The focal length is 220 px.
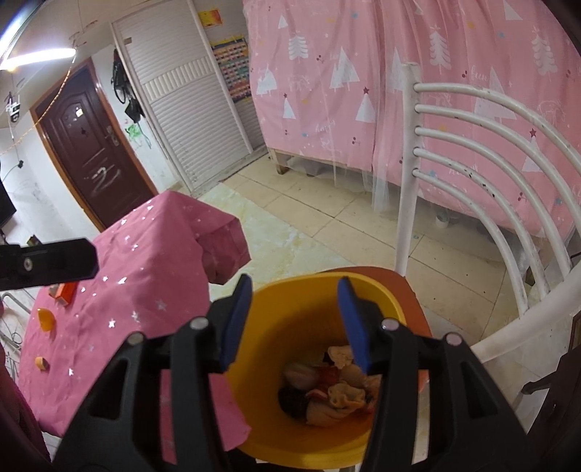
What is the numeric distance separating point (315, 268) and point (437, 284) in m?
0.58

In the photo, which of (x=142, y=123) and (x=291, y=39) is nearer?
(x=291, y=39)

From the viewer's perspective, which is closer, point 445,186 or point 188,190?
point 445,186

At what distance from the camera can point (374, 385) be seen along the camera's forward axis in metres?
0.28

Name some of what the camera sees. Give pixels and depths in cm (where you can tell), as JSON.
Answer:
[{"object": "yellow bin", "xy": [291, 428]}, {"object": "slatted wardrobe door", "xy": [189, 102], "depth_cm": 155.8}, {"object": "orange box", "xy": [64, 292]}, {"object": "brown door", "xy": [91, 145]}]

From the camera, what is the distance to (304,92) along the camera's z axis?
1118mm

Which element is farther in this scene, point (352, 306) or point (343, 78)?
point (343, 78)

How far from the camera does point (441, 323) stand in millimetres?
687

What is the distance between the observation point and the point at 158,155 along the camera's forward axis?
206.2cm

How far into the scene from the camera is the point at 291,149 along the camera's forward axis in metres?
1.46

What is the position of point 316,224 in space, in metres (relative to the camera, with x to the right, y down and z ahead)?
(0.123, -0.030, 1.292)

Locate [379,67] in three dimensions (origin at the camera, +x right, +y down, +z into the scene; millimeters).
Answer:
(365, -698, 730)

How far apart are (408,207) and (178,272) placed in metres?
0.38

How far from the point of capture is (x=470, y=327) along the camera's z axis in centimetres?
61.8

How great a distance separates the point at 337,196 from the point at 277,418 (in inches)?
51.11

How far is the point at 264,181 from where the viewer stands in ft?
6.01

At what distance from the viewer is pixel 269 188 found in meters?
1.71

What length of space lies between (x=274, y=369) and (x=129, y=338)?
0.32 metres
